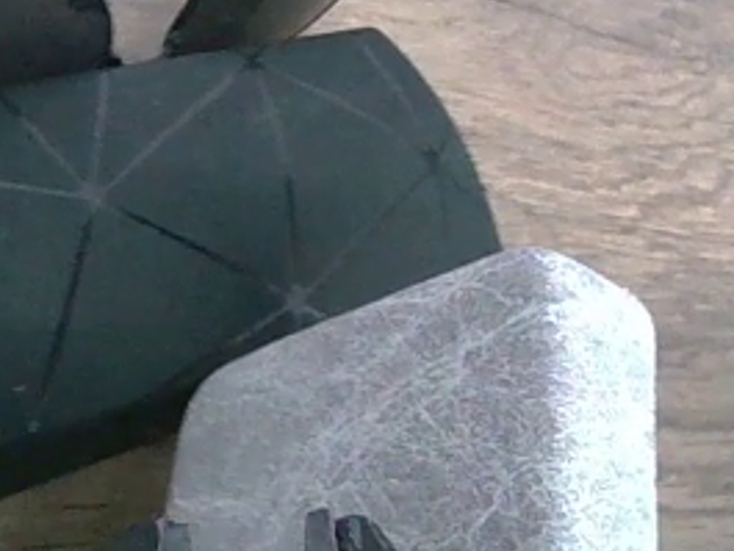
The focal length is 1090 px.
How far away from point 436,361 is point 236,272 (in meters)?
0.040

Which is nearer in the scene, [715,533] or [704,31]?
[715,533]

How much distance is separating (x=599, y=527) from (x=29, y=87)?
0.332 ft

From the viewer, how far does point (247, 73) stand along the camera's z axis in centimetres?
17.6

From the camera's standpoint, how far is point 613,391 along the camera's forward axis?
0.116 m

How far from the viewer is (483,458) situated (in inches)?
4.65

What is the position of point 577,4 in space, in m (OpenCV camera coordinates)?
(0.055, -0.071, 0.286)

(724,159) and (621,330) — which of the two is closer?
(621,330)

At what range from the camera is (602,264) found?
0.247 m

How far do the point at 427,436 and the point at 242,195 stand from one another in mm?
54

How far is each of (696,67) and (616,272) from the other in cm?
8.1

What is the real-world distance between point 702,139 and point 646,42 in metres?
0.030

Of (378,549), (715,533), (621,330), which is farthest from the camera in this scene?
(715,533)

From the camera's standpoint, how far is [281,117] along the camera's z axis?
0.173 meters

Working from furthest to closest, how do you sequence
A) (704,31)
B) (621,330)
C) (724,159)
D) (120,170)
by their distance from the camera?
(704,31) → (724,159) → (120,170) → (621,330)

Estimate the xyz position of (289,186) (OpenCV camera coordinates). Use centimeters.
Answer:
(-1.2, -1.4, 16.7)

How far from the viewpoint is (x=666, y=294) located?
253mm

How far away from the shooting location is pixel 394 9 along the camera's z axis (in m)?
0.251

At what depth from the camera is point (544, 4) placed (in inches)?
11.00

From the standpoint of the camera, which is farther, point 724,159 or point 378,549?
point 724,159

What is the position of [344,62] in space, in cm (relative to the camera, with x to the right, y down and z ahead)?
(-0.4, -3.7, 18.8)

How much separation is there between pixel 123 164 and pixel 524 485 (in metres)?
0.075

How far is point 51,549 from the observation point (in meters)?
0.162
